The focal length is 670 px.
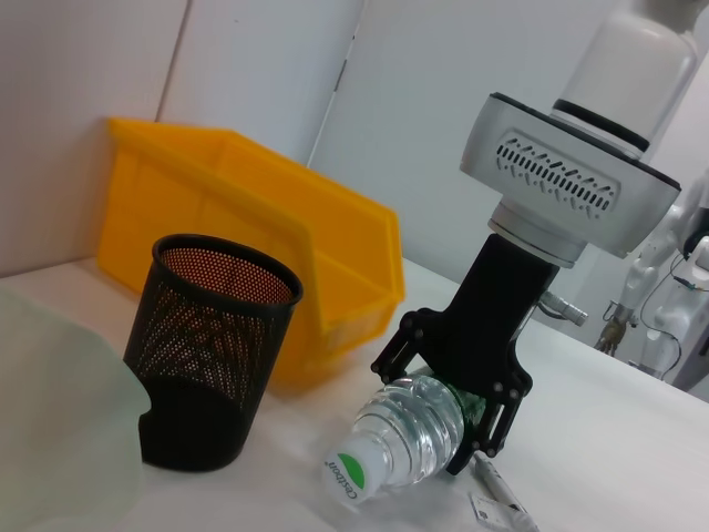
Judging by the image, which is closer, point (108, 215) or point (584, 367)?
point (108, 215)

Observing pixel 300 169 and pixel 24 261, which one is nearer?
pixel 24 261

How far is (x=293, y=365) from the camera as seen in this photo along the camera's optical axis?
44.1cm

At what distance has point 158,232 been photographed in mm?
488

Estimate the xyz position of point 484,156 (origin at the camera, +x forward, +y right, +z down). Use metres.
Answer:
(0.354, 0.072, -0.059)

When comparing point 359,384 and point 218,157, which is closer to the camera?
point 359,384

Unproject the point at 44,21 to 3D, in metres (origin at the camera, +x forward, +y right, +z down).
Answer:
(0.406, -0.180, -0.148)

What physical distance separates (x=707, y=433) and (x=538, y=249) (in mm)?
440

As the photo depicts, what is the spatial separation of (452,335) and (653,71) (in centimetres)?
18.2

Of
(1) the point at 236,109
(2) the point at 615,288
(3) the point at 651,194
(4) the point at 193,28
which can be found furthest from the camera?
(2) the point at 615,288

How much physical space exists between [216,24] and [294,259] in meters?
0.250

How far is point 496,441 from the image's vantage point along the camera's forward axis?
1.374 ft

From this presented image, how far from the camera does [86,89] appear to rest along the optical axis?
46.1 cm

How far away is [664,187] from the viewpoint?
32.2 cm

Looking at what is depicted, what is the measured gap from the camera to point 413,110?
86.6 cm

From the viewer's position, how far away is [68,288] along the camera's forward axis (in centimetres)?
48.7

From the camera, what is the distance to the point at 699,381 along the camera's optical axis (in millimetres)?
1965

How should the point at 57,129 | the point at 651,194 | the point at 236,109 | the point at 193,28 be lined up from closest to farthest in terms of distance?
the point at 651,194, the point at 57,129, the point at 193,28, the point at 236,109

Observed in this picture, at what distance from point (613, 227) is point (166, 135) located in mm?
351

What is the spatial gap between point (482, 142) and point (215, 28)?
1.011 feet

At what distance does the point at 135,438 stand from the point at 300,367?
0.557 ft

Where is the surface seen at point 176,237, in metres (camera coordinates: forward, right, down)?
(0.371, -0.093, -0.017)

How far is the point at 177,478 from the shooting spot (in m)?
0.349
